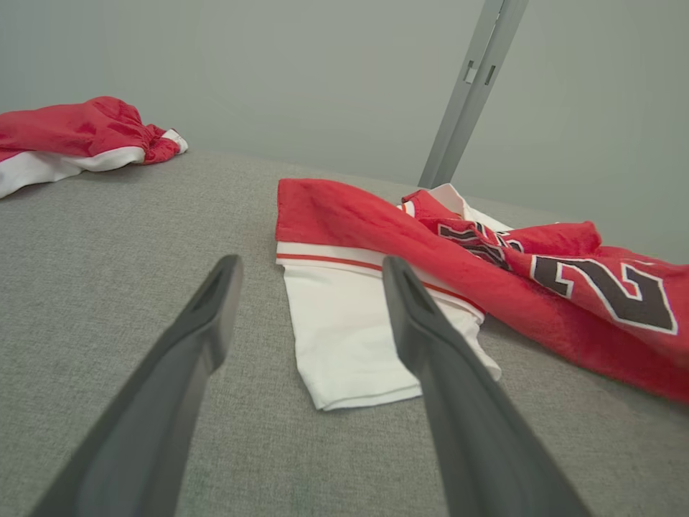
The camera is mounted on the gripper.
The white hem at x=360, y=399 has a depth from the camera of 7.6 in.
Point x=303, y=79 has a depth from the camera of 24.1 in.
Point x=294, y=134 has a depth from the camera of 26.3 in.
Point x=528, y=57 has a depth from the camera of 24.7 in.
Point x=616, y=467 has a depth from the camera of 7.9 in.
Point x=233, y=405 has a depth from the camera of 6.9 in.
